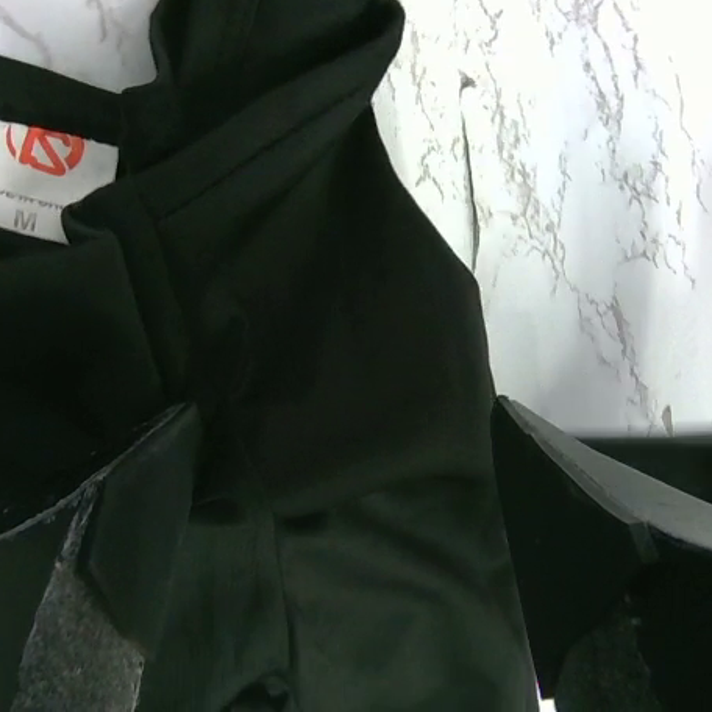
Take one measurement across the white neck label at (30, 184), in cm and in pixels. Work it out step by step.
True span: about 2.3 cm
Endpoints: (18, 232), (44, 130)
Span in pixels = sqrt((44 - 18)^2 + (232 - 130)^2) = 105 px
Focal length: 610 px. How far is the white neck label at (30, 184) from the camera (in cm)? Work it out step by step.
Depth = focal length * true span / span in pixels = 610 * 2.3 / 105 = 13.4 cm
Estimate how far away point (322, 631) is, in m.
0.185
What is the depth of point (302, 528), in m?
0.175
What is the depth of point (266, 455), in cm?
15.9
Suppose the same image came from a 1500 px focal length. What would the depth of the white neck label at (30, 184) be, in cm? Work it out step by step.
Depth = focal length * true span / span in pixels = 1500 * 2.3 / 105 = 32.9 cm
